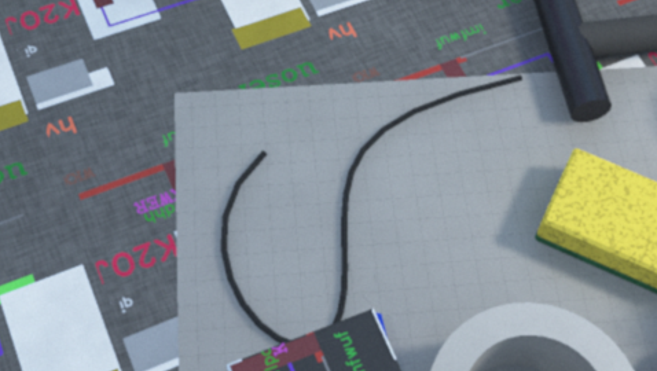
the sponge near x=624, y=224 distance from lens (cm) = 58.1
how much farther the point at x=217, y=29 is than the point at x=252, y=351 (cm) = 10.7
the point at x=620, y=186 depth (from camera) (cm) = 59.3
